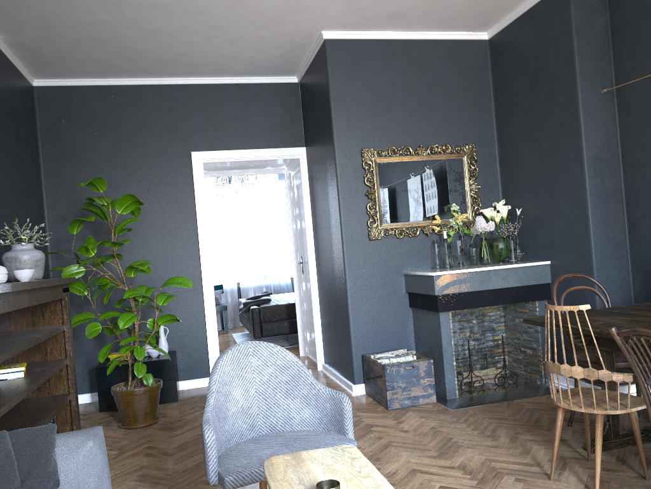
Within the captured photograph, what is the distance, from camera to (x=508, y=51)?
472 cm

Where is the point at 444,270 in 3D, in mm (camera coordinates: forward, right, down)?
(4409, 932, 131)

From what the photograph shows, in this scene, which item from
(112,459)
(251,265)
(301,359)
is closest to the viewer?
(112,459)

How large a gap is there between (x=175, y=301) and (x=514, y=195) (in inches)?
129

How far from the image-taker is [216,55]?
4.97 m

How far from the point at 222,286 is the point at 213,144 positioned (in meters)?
4.71

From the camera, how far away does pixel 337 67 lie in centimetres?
469

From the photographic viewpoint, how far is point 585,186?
13.0 ft

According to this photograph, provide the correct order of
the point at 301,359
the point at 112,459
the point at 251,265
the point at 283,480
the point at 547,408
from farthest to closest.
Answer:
1. the point at 251,265
2. the point at 301,359
3. the point at 547,408
4. the point at 112,459
5. the point at 283,480

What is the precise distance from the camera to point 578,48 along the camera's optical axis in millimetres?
3951

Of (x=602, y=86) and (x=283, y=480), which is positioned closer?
(x=283, y=480)

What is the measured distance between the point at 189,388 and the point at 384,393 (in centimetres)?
218

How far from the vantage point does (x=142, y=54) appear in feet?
15.7

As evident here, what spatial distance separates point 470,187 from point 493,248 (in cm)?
60

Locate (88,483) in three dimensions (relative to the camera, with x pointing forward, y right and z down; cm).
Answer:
(200, -84, 81)

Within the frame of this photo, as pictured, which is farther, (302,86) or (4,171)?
(302,86)

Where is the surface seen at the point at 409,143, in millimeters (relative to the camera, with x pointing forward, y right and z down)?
(4822, 721, -939)

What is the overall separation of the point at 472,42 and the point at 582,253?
2152mm

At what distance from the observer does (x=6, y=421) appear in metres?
3.28

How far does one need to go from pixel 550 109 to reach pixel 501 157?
2.50 ft

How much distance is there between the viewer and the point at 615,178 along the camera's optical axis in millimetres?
3999

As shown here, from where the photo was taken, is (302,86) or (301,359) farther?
(301,359)

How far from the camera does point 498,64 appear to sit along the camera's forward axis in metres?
4.89
